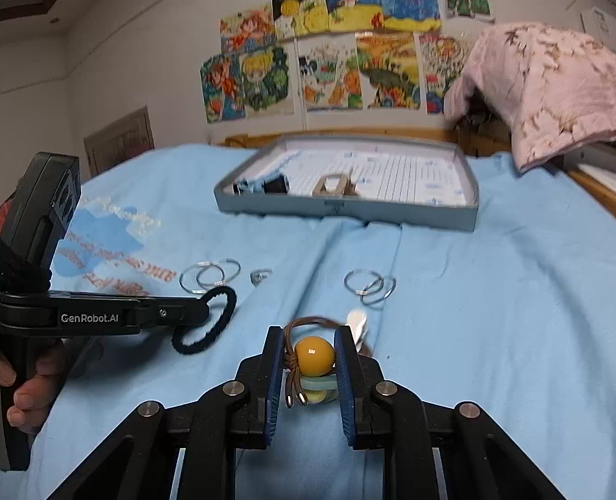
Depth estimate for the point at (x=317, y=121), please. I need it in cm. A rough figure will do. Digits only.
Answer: 119
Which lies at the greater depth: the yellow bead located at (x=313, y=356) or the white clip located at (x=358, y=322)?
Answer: white clip
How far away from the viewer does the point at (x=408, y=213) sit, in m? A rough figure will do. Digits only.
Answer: 0.29
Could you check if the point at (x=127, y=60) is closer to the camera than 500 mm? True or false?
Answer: false
